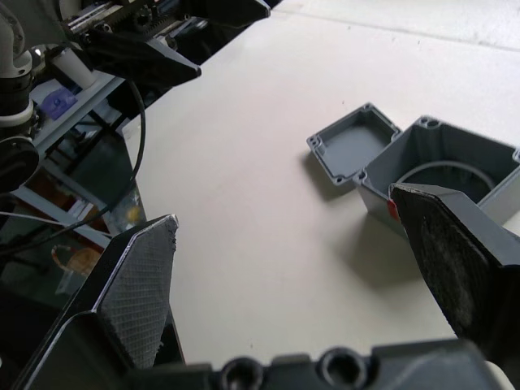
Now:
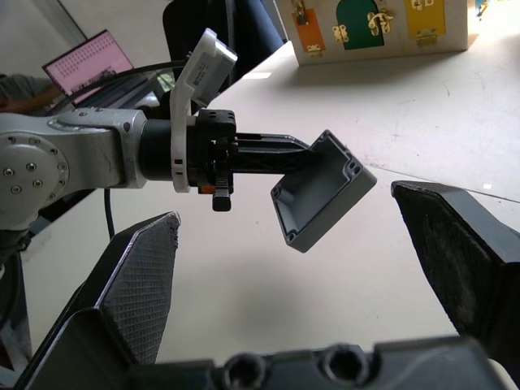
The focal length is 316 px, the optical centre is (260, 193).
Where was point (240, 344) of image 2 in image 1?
[335, 205]
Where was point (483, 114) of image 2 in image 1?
out of view
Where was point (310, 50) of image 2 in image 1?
out of view
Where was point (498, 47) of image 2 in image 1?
out of view
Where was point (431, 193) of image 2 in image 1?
on the gripper
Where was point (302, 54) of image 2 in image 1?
out of view
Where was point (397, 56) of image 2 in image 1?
out of view
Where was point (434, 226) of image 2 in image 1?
on the gripper
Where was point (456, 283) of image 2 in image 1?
on the gripper
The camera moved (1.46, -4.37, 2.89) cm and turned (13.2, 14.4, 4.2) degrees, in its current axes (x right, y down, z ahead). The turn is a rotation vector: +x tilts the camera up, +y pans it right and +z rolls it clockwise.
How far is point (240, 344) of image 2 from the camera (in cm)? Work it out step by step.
Match in image 1: (335, 205)
Lens distortion: small
With the camera's turn undone = (335, 205) rotated by (-13.2, -14.4, -4.2) degrees = (258, 276)
Parallax in y = 276 - 344 = -68 px
Pixels from centre = 276 - 193 = 83 px
Depth = (focal length * move down - pixels from centre * move ahead) / parallax = (316 * (-4.37) - 83 * 2.89) / (-68) = (-1380.92 - 239.87) / (-68) = -1620.79 / (-68) = 23.8 cm
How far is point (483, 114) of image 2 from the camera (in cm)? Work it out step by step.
Match in image 1: out of view, so can't triangulate
Depth ≈ 30.7 cm
